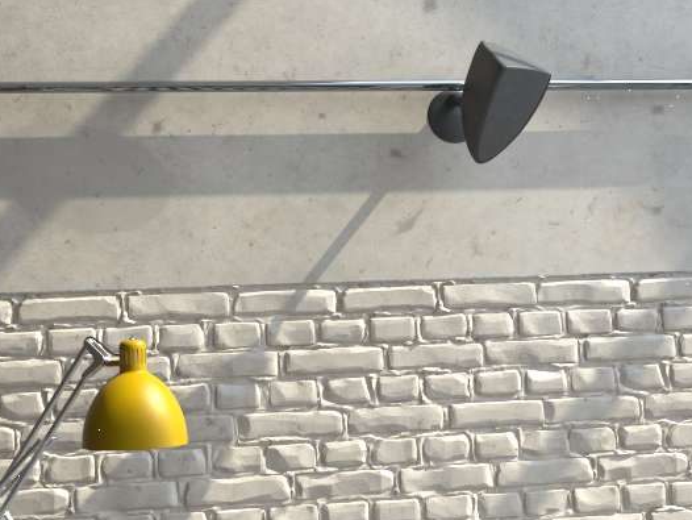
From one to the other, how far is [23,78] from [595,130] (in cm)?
152

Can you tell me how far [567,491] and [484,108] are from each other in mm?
1040

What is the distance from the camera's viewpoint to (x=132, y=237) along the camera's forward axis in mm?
2893

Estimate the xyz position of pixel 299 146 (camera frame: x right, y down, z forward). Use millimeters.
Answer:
(-121, -293, 3004)

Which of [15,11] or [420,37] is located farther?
[420,37]

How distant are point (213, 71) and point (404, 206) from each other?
61 centimetres

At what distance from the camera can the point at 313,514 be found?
9.68 ft

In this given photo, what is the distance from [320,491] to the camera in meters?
2.96

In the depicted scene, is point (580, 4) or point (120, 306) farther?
point (580, 4)

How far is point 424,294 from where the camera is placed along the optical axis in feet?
10.0

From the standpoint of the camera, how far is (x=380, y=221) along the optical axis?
3.04 m

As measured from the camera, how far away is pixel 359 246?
302 cm

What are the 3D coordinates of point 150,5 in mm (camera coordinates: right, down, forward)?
(-501, -652, 2942)

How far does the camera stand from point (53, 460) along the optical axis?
2.82 m

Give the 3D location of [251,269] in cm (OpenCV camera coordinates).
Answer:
(-24, 2, 296)

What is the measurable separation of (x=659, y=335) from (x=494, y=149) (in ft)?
2.37

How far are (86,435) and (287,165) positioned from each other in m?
1.07

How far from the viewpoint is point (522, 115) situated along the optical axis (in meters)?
2.90

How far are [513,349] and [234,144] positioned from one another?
905 millimetres

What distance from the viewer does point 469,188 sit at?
310 centimetres

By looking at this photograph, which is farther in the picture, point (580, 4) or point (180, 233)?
point (580, 4)
